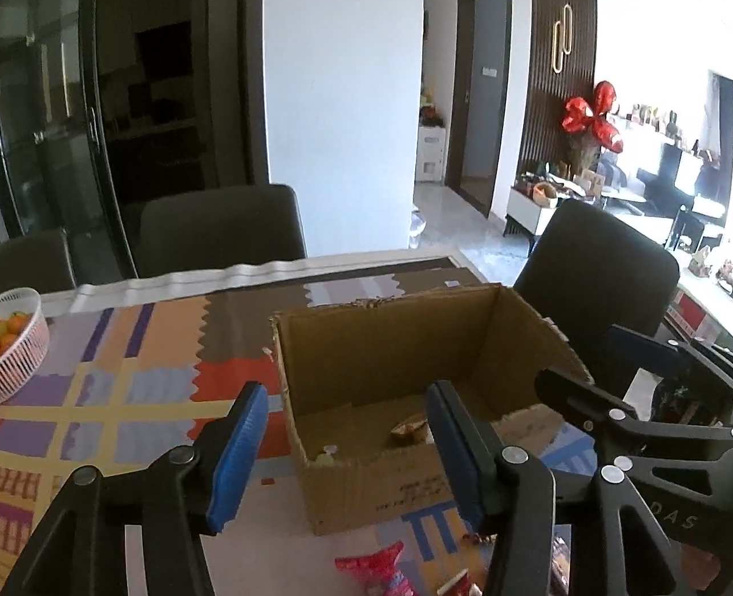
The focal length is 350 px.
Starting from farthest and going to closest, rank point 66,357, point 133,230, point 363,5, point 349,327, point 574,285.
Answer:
point 133,230 → point 363,5 → point 574,285 → point 66,357 → point 349,327

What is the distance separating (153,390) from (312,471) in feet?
1.012

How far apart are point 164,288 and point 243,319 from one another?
0.622ft

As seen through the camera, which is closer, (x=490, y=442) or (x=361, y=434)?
(x=490, y=442)

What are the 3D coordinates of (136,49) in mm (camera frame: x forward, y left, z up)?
(1358, 1357, 1506)

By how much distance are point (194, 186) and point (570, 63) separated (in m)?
2.704

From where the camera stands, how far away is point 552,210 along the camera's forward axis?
2002 mm

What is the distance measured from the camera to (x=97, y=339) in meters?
0.424

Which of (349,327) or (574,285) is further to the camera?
(574,285)

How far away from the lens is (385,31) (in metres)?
1.017

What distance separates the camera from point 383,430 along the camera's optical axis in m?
0.346

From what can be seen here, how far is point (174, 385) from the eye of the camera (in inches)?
14.95

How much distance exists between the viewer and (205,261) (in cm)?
66.3

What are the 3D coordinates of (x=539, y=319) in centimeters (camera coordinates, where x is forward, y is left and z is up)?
(28.7, -15.5, -1.9)

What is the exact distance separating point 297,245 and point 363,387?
1.411 ft

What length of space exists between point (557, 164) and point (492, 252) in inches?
36.08

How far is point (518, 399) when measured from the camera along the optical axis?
0.320m

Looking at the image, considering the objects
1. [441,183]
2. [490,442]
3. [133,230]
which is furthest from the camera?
[441,183]

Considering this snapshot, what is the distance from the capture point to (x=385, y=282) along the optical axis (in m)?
0.589

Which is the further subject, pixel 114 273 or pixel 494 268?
pixel 494 268

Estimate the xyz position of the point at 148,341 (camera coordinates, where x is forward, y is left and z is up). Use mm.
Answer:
(437, 316, -64)

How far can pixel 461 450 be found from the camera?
82 mm

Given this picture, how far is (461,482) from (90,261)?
2.018 metres
